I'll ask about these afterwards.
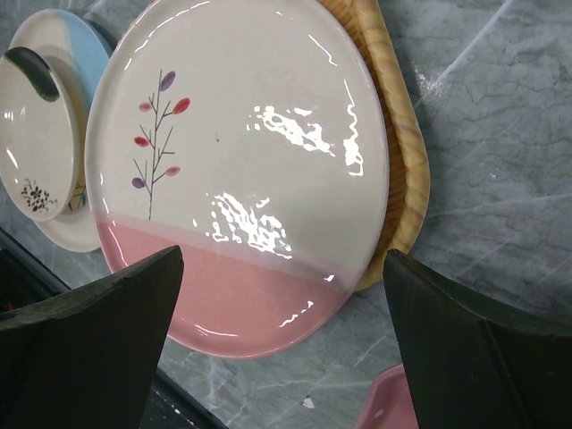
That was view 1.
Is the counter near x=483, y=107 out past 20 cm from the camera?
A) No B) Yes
A) No
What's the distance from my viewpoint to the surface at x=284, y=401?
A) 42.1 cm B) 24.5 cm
B) 24.5 cm
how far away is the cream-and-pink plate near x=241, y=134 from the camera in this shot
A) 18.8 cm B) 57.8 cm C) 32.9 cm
A) 18.8 cm
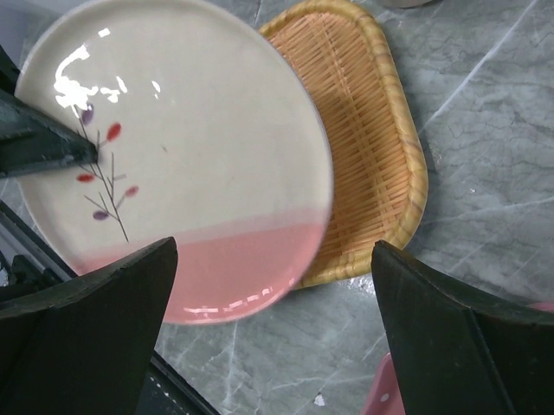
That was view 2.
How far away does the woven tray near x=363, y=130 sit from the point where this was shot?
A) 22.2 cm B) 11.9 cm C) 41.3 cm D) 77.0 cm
A) 22.2 cm
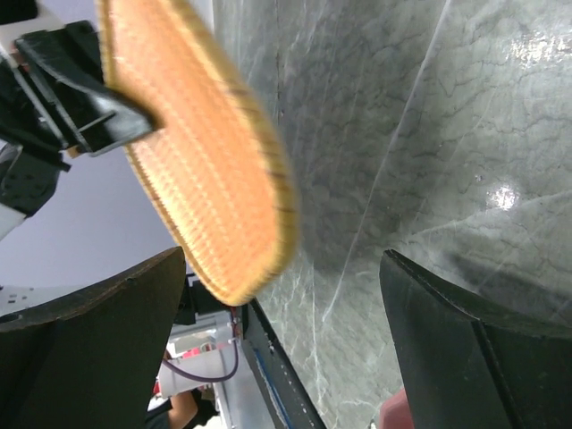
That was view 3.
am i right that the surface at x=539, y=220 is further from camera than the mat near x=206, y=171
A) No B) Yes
A) No
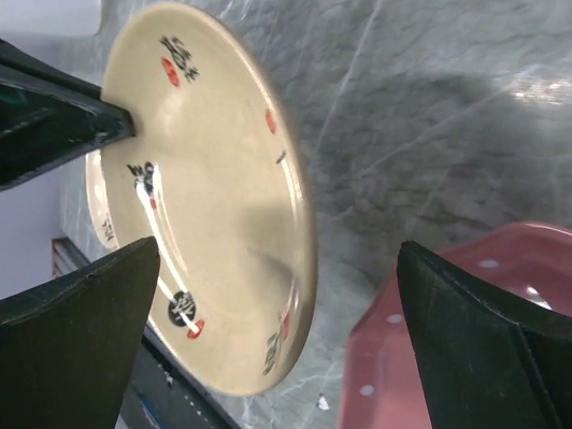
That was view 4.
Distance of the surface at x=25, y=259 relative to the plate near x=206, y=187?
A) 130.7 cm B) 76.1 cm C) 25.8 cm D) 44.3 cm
B) 76.1 cm
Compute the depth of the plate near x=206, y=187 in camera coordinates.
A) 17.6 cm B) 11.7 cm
A) 17.6 cm
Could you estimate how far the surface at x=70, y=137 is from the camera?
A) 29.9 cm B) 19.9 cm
B) 19.9 cm
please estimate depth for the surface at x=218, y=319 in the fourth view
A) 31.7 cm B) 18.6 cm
B) 18.6 cm
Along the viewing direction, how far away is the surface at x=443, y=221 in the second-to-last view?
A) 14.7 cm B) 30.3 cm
A) 14.7 cm
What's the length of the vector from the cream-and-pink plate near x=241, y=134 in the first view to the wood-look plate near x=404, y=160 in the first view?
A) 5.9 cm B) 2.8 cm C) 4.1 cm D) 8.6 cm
D) 8.6 cm
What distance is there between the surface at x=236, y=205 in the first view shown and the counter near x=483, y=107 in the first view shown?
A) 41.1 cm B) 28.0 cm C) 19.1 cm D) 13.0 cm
D) 13.0 cm
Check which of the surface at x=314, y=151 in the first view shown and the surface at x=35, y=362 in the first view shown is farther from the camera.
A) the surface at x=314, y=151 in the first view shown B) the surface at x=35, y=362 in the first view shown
A) the surface at x=314, y=151 in the first view shown
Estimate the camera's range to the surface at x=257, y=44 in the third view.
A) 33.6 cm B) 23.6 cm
A) 33.6 cm
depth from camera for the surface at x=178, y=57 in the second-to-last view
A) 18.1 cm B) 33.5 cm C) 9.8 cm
A) 18.1 cm
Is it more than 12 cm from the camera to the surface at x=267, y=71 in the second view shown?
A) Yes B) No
A) Yes
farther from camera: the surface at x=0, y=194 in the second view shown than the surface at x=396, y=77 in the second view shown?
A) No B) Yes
B) Yes
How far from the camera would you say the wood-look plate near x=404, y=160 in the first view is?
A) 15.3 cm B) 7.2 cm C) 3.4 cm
A) 15.3 cm
